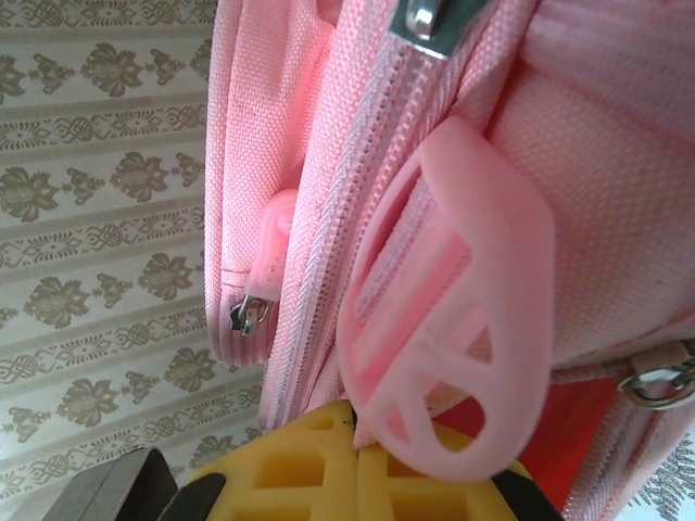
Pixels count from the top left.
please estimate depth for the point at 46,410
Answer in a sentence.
Seen from the camera, the point at 46,410 lies at a depth of 54.1 cm.

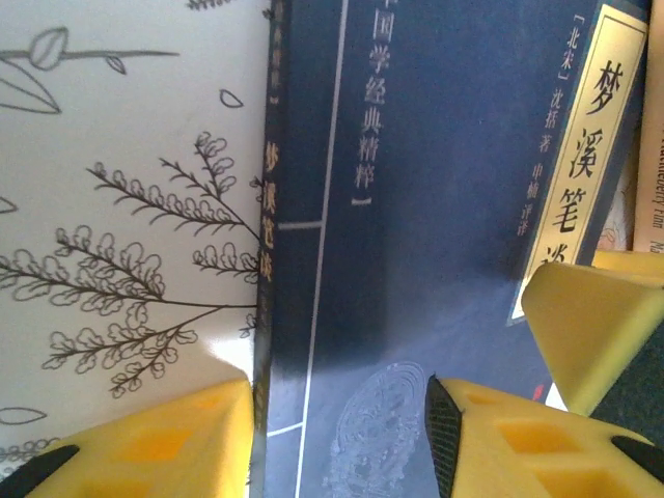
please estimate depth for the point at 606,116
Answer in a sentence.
Seen from the camera, the point at 606,116 lies at a depth of 12.6 cm.

